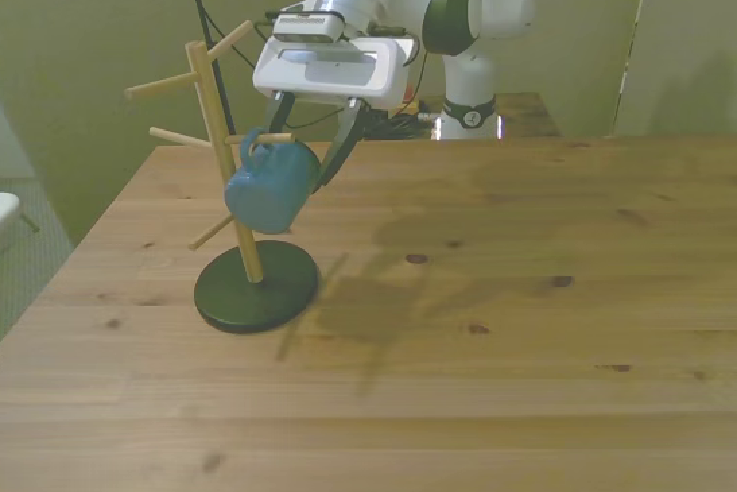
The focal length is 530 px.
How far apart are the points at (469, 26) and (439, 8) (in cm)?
4.8
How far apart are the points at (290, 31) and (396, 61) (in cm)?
15.1
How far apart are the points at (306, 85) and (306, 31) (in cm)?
7.0
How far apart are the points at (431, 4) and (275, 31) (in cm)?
19.7
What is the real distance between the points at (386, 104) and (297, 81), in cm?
11.6
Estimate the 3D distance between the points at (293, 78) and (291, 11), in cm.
8.7
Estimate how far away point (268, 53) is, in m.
0.649
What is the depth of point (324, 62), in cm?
60.8
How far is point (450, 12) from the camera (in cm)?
65.8
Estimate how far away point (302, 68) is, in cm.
61.9
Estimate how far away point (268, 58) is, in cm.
64.8
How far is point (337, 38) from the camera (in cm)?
60.1
